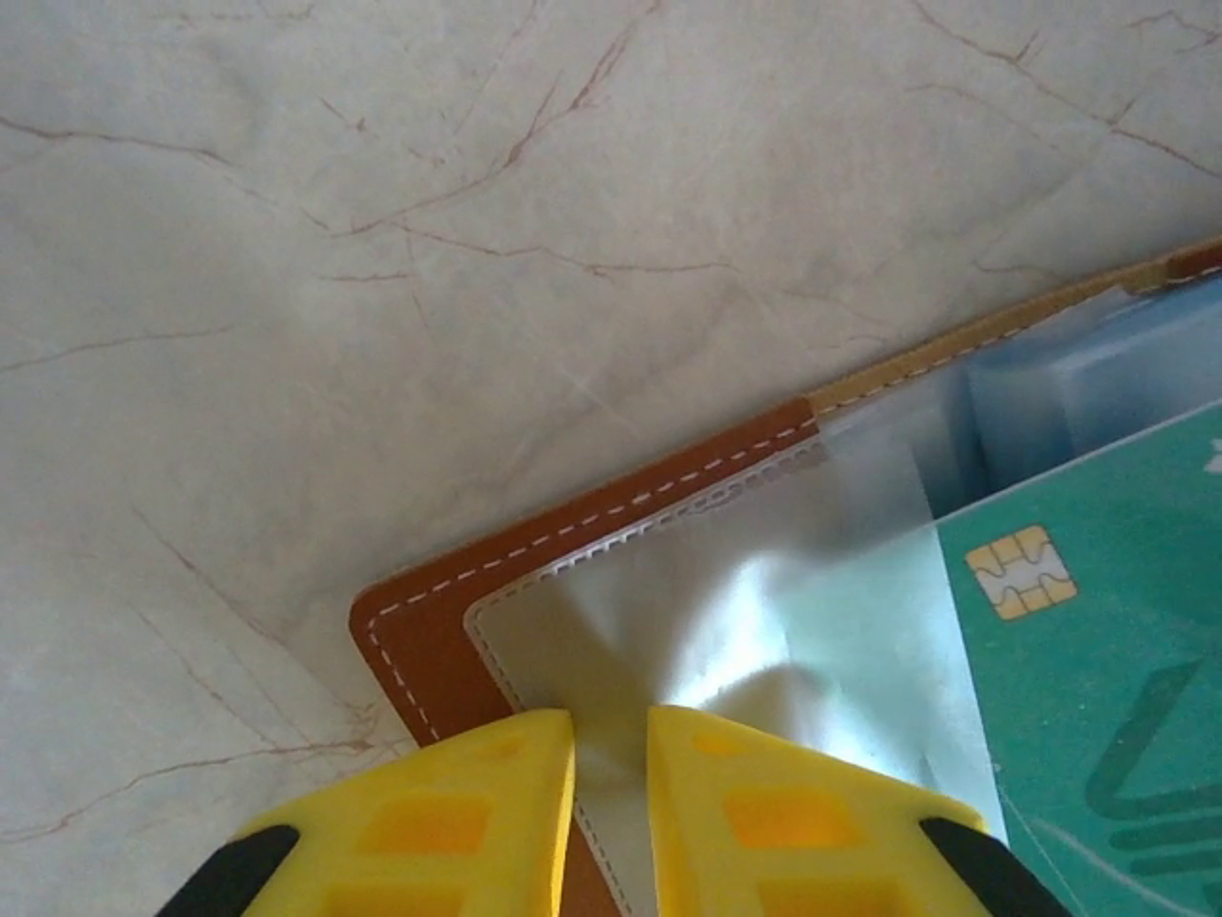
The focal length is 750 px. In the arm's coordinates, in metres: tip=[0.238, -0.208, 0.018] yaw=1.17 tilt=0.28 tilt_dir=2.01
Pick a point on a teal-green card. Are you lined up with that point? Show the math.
Teal-green card: pixel (1108, 669)
Going straight down, the gripper lands at: (606, 744)
Error right in the image: about 0.056 m
Error up in the image: about 0.012 m
Image right, in the arm's axes = (cos(yaw), sin(yaw)) = (cos(1.17), sin(1.17)) = (0.390, 0.921)
Image up, in the arm's axes = (-sin(yaw), cos(yaw)) = (-0.921, 0.390)
Move = error right * image right + error up * image up = 0.056 * (0.390, 0.921) + 0.012 * (-0.921, 0.390) = (0.011, 0.056) m
Target = tip + move = (0.238, -0.208) + (0.011, 0.056) = (0.249, -0.152) m
Distance to move = sqrt(0.011^2 + 0.056^2) = 0.057 m
Lined up (within 0.02 m)? 0.057 >= 0.02, so no
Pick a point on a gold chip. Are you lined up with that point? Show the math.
Gold chip: pixel (1018, 570)
Going straight down, the gripper lands at: (606, 744)
Error right in the image: about 0.044 m
Error up in the image: about 0.024 m
Image right, in the arm's axes = (cos(yaw), sin(yaw)) = (cos(1.17), sin(1.17)) = (0.390, 0.921)
Image up, in the arm's axes = (-sin(yaw), cos(yaw)) = (-0.921, 0.390)
Move = error right * image right + error up * image up = 0.044 * (0.390, 0.921) + 0.024 * (-0.921, 0.390) = (-0.005, 0.050) m
Target = tip + move = (0.238, -0.208) + (-0.005, 0.050) = (0.233, -0.158) m
Distance to move = sqrt((-0.005)^2 + 0.050^2) = 0.050 m
Lined up (within 0.02 m)? 0.050 >= 0.02, so no
